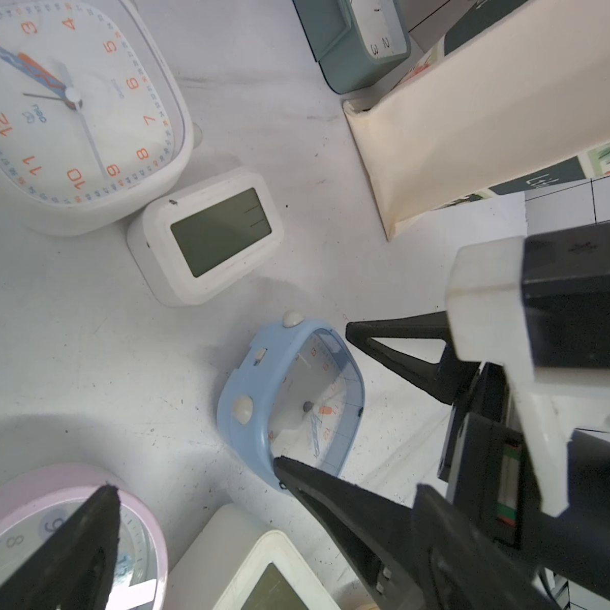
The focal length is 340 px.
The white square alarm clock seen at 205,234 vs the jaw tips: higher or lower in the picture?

higher

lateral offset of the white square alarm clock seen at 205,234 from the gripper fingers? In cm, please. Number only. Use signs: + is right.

-2.8

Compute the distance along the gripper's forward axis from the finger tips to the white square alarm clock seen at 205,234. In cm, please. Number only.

12.2

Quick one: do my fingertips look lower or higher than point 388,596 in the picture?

higher

